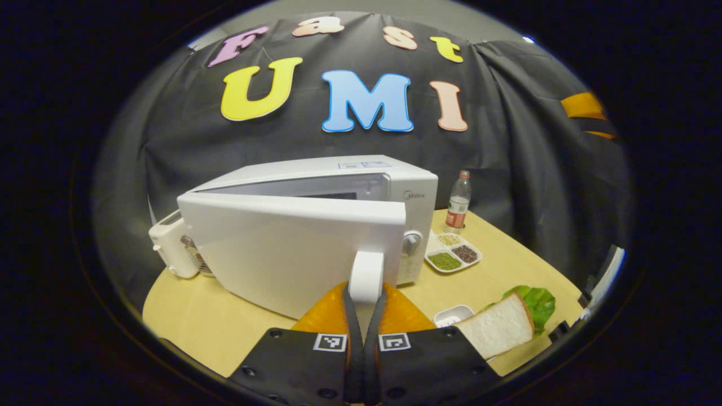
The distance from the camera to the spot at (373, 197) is 27.2 centimetres.
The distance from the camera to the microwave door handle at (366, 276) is 12.1 centimetres.
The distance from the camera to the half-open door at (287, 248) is 15.6 centimetres.
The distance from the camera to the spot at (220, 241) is 17.4 centimetres.
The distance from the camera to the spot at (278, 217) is 14.2 centimetres.
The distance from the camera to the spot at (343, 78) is 52.9 centimetres.
